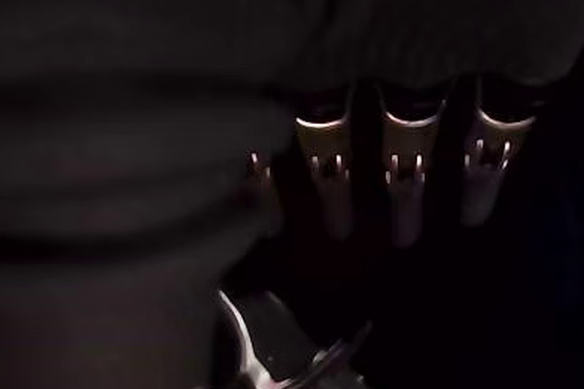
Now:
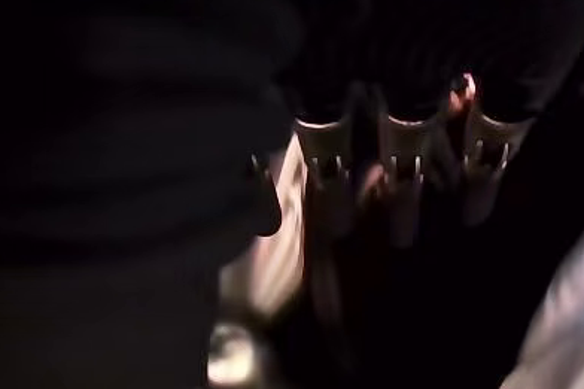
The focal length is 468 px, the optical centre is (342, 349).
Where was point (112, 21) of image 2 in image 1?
on the gripper
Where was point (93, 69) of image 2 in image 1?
on the gripper
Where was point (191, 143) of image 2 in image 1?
on the gripper
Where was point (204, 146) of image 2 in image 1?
on the gripper
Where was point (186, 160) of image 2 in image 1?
on the gripper
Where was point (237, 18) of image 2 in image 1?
on the gripper
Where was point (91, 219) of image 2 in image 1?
on the gripper
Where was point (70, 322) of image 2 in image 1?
on the gripper
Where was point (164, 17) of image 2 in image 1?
on the gripper
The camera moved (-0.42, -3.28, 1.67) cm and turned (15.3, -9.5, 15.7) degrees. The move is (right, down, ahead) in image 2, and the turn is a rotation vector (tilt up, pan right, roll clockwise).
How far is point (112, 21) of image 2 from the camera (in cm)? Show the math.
Same point in image 1: it moves with the camera, so can't triangulate
Estimated depth ≈ 3.8 cm
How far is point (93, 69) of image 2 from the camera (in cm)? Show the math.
Same point in image 1: it moves with the camera, so can't triangulate
Estimated depth ≈ 4.0 cm
